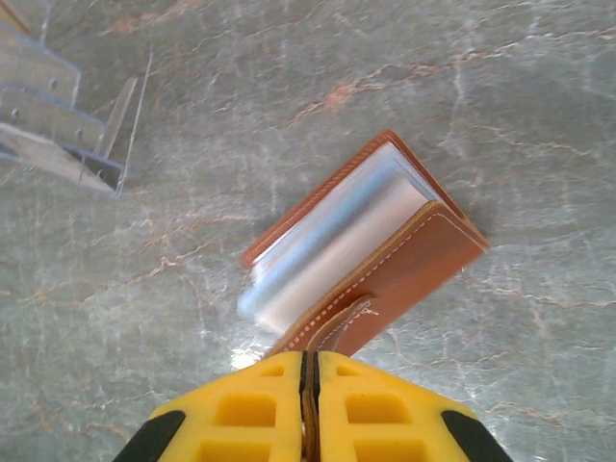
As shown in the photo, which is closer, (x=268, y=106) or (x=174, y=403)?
(x=174, y=403)

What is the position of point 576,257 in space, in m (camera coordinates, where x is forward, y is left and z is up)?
(0.169, -0.120, -0.013)

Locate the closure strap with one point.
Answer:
(342, 321)

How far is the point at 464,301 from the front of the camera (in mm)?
186

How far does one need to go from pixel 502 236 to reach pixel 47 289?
31.7 cm

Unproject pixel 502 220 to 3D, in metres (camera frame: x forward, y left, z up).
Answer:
(0.179, -0.091, 0.003)

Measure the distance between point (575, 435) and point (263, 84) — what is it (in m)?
0.238

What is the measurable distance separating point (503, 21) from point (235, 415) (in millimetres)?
199

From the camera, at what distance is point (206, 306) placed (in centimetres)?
23.8

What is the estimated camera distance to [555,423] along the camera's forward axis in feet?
0.568

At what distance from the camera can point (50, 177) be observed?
28.2 cm

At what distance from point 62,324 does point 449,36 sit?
0.322m

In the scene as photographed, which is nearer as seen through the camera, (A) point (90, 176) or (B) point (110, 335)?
(A) point (90, 176)

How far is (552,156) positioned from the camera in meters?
0.171

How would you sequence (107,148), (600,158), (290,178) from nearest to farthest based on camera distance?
(600,158)
(290,178)
(107,148)

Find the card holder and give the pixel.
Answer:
(384,241)

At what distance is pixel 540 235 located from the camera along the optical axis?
0.569 ft

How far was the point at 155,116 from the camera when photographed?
24.7 centimetres

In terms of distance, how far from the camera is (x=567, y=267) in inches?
6.70
